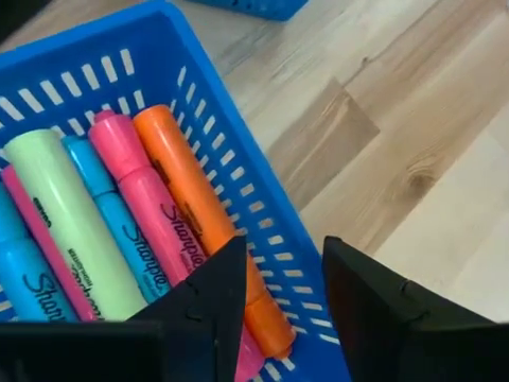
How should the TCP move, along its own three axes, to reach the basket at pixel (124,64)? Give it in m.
left: 0.058, up: 0.057, forward: 0.038

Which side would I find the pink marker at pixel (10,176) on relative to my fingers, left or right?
left

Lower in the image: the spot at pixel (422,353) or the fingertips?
The spot at pixel (422,353).

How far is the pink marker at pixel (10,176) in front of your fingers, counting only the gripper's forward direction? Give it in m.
0.027

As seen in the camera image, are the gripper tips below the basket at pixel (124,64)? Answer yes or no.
Yes.

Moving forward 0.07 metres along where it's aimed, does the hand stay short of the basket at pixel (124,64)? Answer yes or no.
No.

